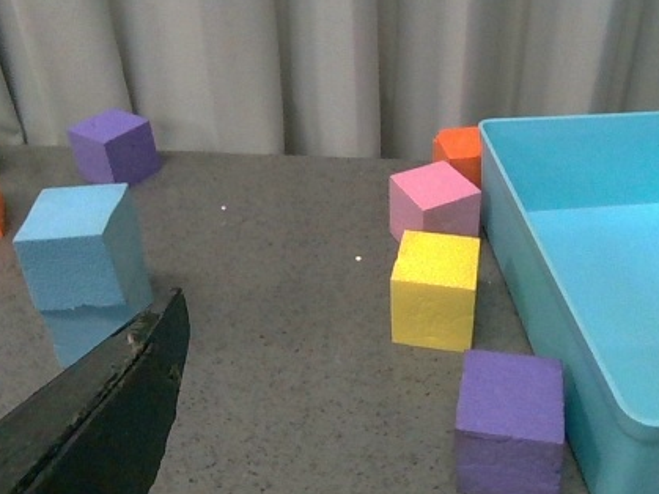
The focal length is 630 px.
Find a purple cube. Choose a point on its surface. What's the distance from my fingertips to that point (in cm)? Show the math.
Where the fingertips would meet: at (430, 305), depth ≈ 10.0 cm
Purple cube: at (510, 425), depth ≈ 33.4 cm
Ahead = object depth - fingertip depth = 33.4 - 10.0 = 23.4 cm
Right of the fingertips ≈ 6.1 cm
Down from the fingertips ≈ 11.7 cm
Straight-line distance = sqrt(ahead^2 + right^2 + down^2) = sqrt(23.4^2 + 6.1^2 + 11.7^2) = 26.9 cm
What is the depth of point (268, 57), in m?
0.68
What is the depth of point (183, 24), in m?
0.65
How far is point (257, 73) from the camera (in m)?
0.68
